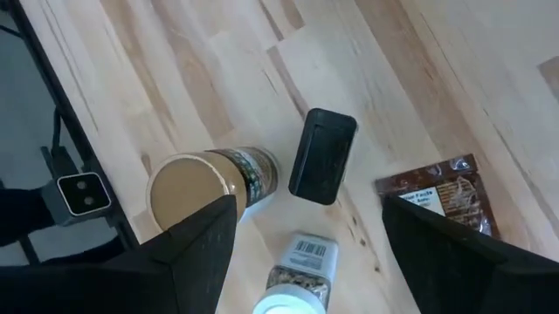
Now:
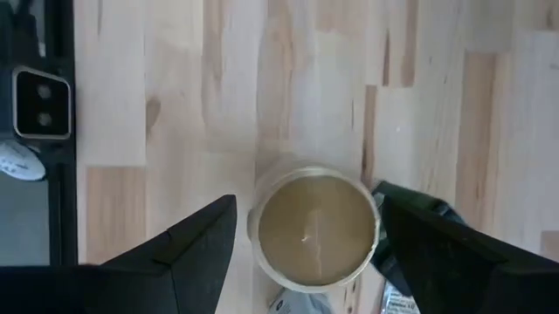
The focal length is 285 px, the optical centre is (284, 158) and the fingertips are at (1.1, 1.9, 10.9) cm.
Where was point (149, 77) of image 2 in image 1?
[134, 142]
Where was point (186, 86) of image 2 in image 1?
[155, 134]
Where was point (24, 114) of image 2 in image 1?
[73, 202]
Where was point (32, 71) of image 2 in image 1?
[67, 176]
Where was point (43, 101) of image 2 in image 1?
[83, 190]
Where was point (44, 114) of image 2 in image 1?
[87, 197]
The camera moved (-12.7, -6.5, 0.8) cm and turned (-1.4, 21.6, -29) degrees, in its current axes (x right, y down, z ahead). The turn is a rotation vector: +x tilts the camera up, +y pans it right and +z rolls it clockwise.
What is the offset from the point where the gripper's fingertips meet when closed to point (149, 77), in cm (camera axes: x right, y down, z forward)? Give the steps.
In image 1: (134, 142)
Lens distortion: small
Corrected for the turn = (134, 142) rotated by (1.4, -21.6, 29) degrees = (0, 1)
Disparity in x = 0 - 149 = -149 px
Pixels from centre = 0 - 284 = -284 px
Depth = (focal length * move right - pixels from centre * move ahead) / disparity = (285 * (-12.7) - (-284) * 0.8) / (-149) = (-3619.5 - (-227.2)) / (-149) = -3392.3 / (-149) = 22.8 cm
Right of the camera: about -10.9 cm
Down from the camera: about -6.6 cm
Offset = (right, down, depth) - fingertips = (-10.9, -6.6, 22.8) - (1.1, 1.9, 10.9) = (-12.0, -8.5, 11.9) cm
If I closed now, would that point be between the fingertips? no
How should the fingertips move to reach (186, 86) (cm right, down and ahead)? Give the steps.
In image 1: (155, 134)
Lens distortion: small
Corrected for the turn = (155, 134) rotated by (1.4, -21.6, 29) degrees = (37, 10)
Disparity in x = 37 - 186 = -149 px
Pixels from centre = 37 - 284 = -247 px
Depth = (focal length * move right - pixels from centre * move ahead) / disparity = (285 * (-12.7) - (-247) * 0.8) / (-149) = (-3619.5 - (-197.6)) / (-149) = -3421.9 / (-149) = 23.0 cm
Right of the camera = (x - centre x) * depth / focal length = (186 - 284) * 23.0 / 285 = -7.9 cm
Down from the camera = (y - centre y) * depth / focal length = (86 - 158) * 23.0 / 285 = -5.8 cm
Offset = (right, down, depth) - fingertips = (-7.9, -5.8, 23.0) - (1.1, 1.9, 10.9) = (-9.0, -7.7, 12.1) cm
If I closed now, would that point be between the fingertips? no
